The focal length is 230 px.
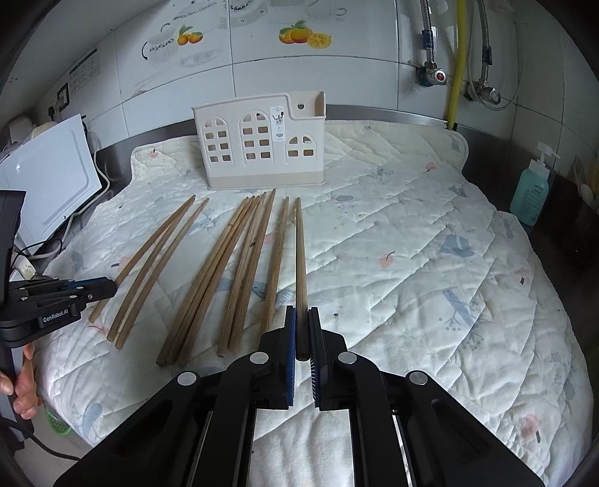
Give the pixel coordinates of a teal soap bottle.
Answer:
(533, 191)

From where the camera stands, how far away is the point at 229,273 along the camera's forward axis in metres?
0.208

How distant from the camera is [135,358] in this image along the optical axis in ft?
0.445

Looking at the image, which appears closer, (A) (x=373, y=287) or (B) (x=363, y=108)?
(A) (x=373, y=287)

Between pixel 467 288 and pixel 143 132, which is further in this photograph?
pixel 143 132

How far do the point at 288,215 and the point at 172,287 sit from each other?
0.511 ft

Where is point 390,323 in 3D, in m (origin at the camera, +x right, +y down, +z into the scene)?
(0.068, 0.059, 0.157)

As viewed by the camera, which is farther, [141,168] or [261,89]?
[141,168]

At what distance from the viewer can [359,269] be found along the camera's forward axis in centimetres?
20.4

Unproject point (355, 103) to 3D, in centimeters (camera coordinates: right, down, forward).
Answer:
(11.1, -28.2, 39.5)

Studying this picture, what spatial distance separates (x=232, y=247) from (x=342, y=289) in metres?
0.118

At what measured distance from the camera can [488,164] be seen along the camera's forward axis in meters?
0.385

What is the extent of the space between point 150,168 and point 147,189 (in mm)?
110

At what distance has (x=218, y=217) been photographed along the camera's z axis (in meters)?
0.286

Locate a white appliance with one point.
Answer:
(47, 180)

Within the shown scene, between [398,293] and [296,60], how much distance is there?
1.457 feet

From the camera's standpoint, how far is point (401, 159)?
413mm

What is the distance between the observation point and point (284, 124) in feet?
0.940

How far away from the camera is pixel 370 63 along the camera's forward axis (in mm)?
336
